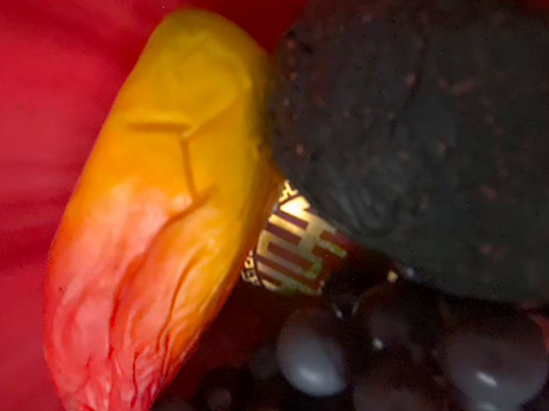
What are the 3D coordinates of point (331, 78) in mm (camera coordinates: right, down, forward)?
(8, -20, 98)

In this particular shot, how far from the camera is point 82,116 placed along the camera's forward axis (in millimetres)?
148

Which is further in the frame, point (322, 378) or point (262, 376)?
point (262, 376)

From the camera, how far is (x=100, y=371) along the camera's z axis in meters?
0.15

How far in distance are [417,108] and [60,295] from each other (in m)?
0.10

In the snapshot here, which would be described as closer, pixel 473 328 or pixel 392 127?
pixel 392 127

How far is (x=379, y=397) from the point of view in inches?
5.07

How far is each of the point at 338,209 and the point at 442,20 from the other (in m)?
0.03

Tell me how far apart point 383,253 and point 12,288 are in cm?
11.5

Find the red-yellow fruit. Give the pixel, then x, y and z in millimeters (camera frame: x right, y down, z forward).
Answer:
(160, 231), at (-27, 6, 125)

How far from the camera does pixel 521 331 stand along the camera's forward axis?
0.12 m

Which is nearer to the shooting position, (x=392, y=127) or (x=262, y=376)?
(x=392, y=127)

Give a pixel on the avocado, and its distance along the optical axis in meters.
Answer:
(493, 138), 0.094 meters

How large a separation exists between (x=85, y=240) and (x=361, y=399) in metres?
0.07

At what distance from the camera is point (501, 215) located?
99 mm

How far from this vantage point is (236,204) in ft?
0.39

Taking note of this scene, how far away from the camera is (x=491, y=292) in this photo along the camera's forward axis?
11.2 centimetres

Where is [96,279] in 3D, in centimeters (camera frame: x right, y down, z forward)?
(-4.6, 1.8, 13.5)

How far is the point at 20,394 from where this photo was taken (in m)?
0.18
